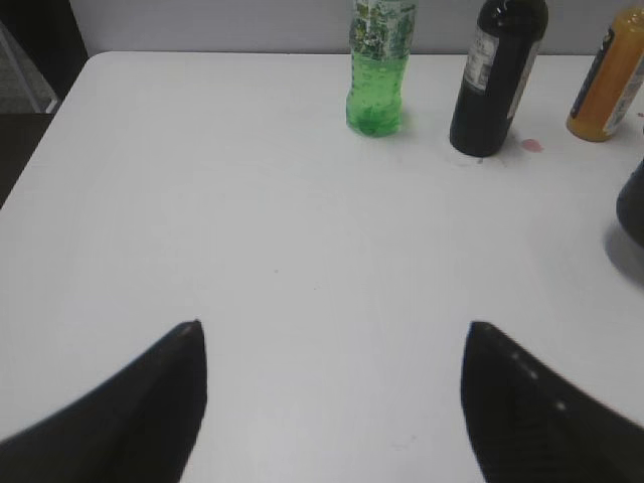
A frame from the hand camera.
The offset in depth of the point at (54, 274) relative to the point at (573, 405) is 335mm.
The offset in depth of the point at (66, 143) relative to the point at (460, 320) is 145mm.
The offset in depth of the point at (510, 136) relative to the point at (150, 247) is 116mm.
